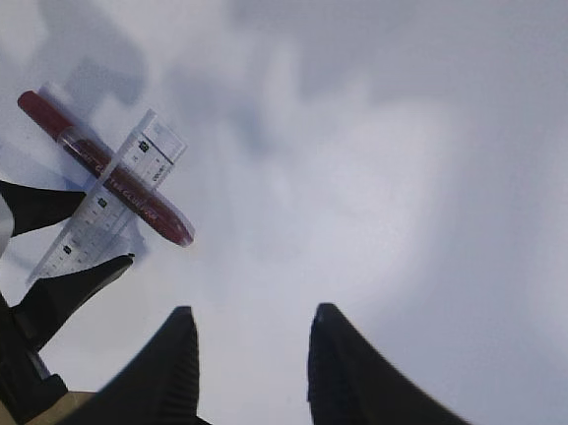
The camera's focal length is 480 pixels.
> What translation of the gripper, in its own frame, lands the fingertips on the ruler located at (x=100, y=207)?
You'd move 9 centimeters to the left, 4 centimeters down and 17 centimeters forward.
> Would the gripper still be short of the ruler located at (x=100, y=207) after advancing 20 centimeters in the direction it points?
no
